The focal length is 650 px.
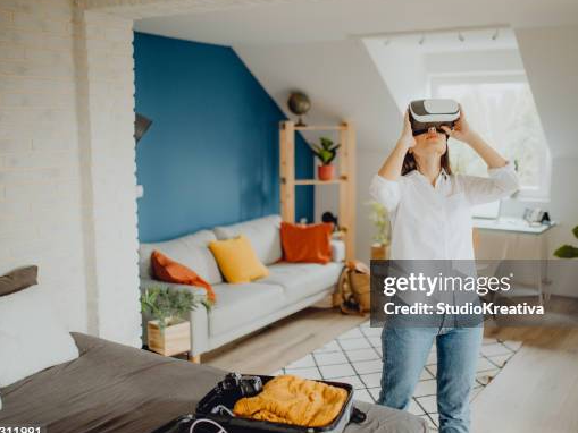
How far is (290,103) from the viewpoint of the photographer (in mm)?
5862

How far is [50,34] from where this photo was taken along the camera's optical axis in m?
3.08

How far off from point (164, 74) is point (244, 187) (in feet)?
4.51

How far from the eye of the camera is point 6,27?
9.50ft

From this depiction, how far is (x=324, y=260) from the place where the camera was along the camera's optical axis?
5377 millimetres

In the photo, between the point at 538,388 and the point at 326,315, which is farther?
the point at 326,315

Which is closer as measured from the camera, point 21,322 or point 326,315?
point 21,322

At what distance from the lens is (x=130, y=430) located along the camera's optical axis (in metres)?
2.17

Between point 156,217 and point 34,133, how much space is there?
2.03m

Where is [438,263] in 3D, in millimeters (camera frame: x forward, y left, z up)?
(2154, -504, -158)

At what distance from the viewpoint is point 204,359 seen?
426 centimetres

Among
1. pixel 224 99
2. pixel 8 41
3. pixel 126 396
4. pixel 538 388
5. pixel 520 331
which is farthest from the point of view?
pixel 224 99

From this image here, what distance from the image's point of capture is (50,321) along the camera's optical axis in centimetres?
279

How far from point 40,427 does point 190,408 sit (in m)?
0.50

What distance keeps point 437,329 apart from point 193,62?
3750 mm

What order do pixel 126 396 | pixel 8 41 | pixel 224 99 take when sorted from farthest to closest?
pixel 224 99
pixel 8 41
pixel 126 396

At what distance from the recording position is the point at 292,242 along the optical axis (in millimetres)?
5521

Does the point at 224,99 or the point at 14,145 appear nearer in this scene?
the point at 14,145

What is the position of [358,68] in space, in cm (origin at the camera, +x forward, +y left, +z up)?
(531, -57, 122)

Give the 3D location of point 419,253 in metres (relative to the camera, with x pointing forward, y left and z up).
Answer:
(2.18, -0.44, -0.13)

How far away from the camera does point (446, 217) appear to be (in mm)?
2198

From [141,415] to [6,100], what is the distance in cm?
157

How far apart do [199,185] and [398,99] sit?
1.88 meters
